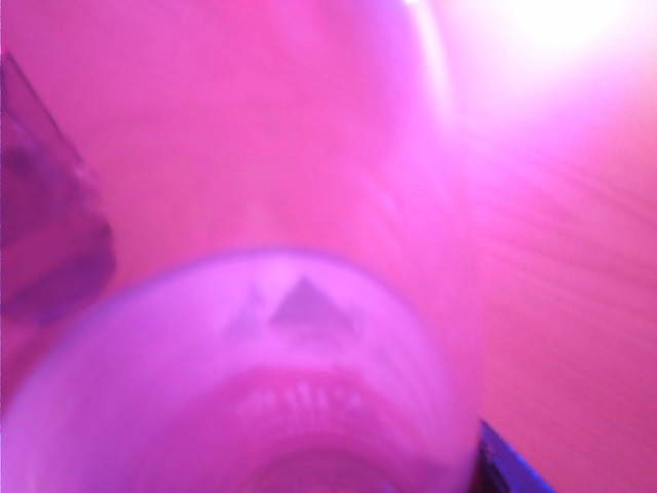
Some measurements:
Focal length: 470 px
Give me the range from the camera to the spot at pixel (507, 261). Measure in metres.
0.221
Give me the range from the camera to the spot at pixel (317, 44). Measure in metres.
0.342
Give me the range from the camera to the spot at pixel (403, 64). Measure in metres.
0.319
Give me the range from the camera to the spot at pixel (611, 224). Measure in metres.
0.226
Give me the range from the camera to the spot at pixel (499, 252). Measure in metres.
0.225
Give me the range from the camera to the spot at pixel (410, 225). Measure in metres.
0.239
